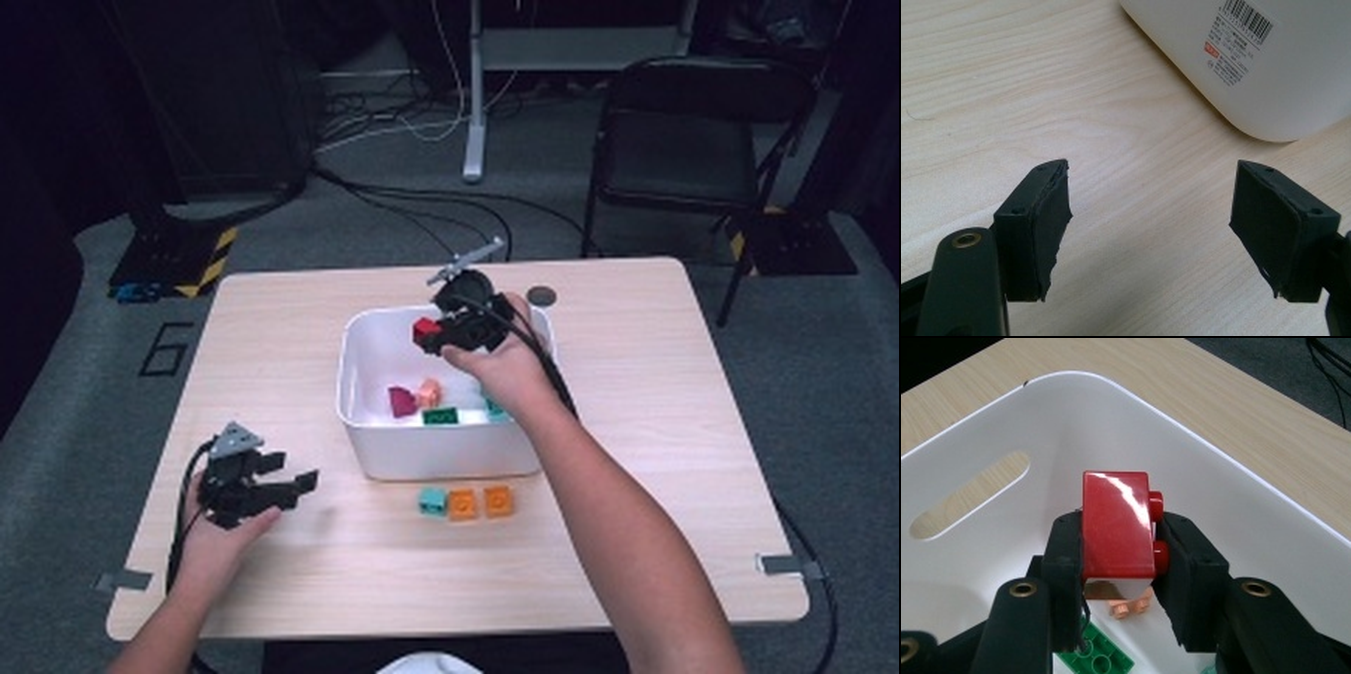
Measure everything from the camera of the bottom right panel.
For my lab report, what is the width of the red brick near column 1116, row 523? About 0.021 metres.
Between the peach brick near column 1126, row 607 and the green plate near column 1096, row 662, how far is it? About 0.046 metres.
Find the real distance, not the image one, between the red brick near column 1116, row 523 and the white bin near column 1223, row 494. About 0.084 metres.
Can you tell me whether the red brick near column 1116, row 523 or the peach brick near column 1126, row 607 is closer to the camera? The red brick.
